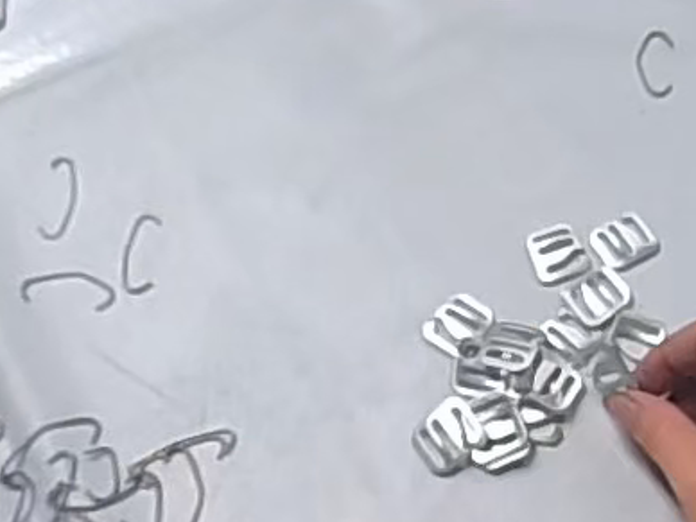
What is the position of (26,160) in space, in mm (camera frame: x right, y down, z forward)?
(-138, -45, 525)

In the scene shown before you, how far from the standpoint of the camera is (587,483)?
1.404 ft

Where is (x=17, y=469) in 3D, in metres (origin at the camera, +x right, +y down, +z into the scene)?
(-0.122, 0.079, 0.461)

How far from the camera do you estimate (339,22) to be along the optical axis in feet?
1.78

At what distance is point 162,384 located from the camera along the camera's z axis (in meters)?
0.47

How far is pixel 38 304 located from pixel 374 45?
0.19 meters

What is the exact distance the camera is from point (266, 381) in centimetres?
46.4

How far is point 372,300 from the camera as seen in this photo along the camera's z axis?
0.47 meters

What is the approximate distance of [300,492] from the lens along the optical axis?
1.451 ft

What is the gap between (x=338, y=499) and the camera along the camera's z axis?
439 mm

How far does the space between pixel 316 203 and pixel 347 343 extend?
7.0 cm

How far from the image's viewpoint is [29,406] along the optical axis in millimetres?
473

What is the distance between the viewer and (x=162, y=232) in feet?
1.65

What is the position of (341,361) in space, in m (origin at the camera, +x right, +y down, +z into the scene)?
(0.000, 0.041, 0.463)

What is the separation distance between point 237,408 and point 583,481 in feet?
0.46
